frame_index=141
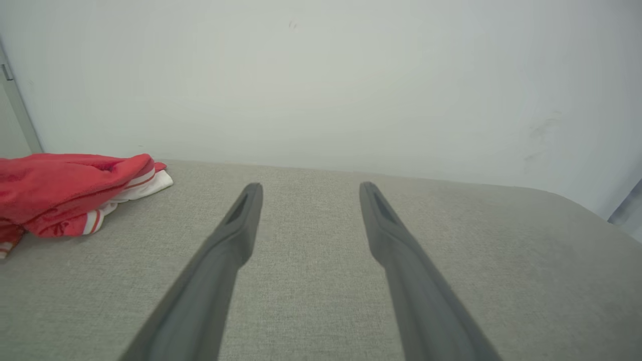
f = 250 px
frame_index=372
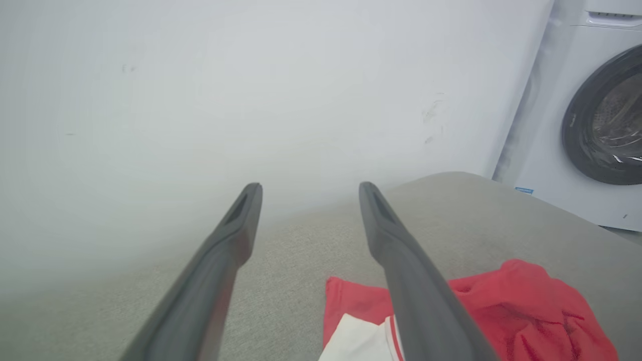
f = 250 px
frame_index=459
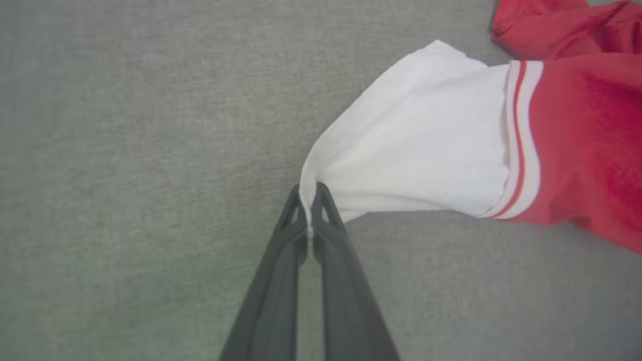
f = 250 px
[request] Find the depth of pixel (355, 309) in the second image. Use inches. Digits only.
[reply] 10
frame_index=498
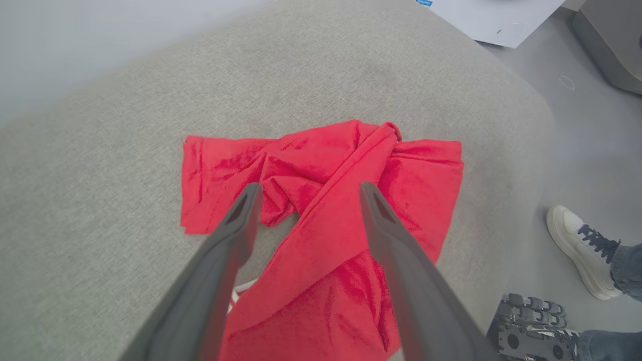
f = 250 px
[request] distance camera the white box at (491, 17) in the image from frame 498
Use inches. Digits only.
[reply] 38
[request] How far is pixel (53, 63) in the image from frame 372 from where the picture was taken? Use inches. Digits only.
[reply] 13
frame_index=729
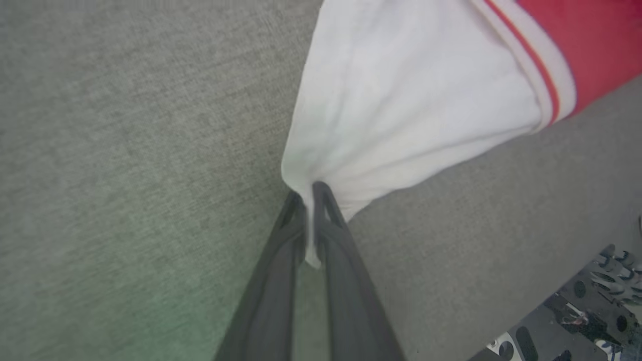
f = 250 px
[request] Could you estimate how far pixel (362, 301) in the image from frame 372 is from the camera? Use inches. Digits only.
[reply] 10
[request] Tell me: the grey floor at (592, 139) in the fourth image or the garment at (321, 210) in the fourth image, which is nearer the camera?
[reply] garment
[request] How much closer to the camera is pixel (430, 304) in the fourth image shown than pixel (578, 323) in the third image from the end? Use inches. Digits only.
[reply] 4
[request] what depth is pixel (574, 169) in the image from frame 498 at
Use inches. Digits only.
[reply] 34
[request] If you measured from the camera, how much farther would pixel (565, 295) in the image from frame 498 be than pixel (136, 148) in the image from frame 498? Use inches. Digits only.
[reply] 15
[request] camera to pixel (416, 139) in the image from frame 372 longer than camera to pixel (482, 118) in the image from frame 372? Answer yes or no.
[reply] No
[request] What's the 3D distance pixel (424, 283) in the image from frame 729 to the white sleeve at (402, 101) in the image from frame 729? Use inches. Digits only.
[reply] 3
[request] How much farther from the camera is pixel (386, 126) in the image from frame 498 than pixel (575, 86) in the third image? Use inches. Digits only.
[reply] 4
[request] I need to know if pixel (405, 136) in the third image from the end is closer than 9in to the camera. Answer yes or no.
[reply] Yes
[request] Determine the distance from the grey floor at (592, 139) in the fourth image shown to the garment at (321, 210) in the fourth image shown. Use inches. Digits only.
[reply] 55
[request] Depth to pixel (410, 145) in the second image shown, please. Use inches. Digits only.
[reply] 30
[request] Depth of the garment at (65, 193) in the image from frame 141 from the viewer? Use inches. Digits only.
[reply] 9
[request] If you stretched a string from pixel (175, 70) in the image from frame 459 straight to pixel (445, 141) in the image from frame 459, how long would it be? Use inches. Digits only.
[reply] 6
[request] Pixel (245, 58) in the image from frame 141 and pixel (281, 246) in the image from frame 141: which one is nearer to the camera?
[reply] pixel (281, 246) in the image from frame 141
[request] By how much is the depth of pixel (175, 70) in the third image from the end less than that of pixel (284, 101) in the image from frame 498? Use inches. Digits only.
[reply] 6
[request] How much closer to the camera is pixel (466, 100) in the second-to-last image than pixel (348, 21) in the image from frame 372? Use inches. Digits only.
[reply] 6
